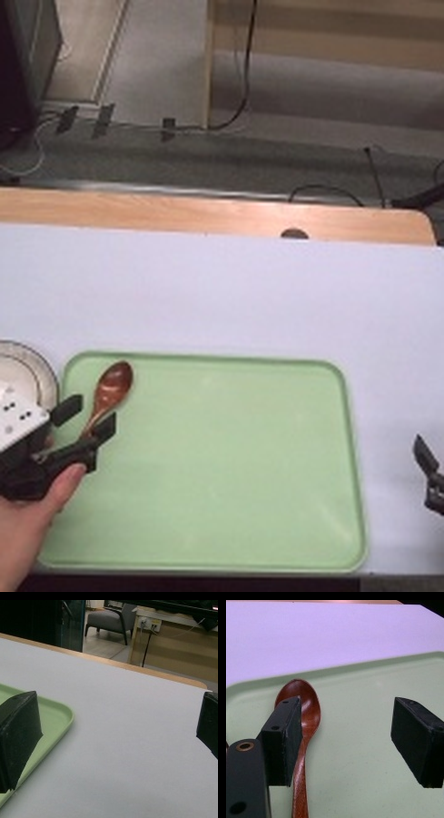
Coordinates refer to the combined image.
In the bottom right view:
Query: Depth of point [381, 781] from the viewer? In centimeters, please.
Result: Roughly 16.6 centimeters.
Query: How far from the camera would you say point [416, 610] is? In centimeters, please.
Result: Estimated at 52.0 centimeters.
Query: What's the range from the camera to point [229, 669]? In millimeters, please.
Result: I'd estimate 220 millimeters.
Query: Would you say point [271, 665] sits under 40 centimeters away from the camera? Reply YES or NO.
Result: YES
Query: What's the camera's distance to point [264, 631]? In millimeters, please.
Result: 294 millimeters from the camera.
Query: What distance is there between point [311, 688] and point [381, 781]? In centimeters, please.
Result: Approximately 10.6 centimeters.
